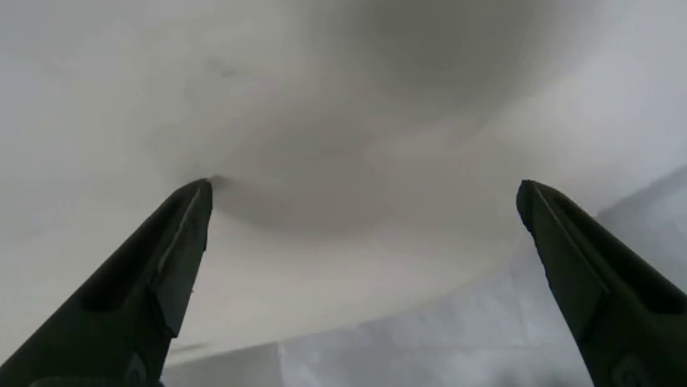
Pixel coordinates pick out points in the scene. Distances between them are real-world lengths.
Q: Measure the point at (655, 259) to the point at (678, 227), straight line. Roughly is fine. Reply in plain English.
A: My estimate is 51 millimeters.
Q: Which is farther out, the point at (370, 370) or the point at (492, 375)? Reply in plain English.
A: The point at (370, 370) is farther.
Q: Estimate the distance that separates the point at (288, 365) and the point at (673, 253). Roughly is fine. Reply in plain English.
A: I'd say 754 millimeters.
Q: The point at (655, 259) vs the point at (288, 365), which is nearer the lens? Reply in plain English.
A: The point at (655, 259), it seems.
